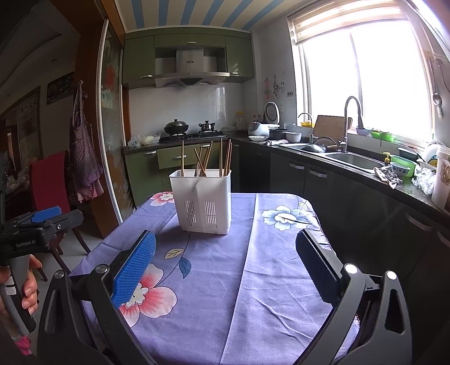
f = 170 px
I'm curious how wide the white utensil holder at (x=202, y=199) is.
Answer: about 0.140 metres
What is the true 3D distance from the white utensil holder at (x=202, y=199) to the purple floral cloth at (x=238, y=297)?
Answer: about 0.231 metres
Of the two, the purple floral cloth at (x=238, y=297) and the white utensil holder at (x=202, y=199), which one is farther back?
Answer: the white utensil holder
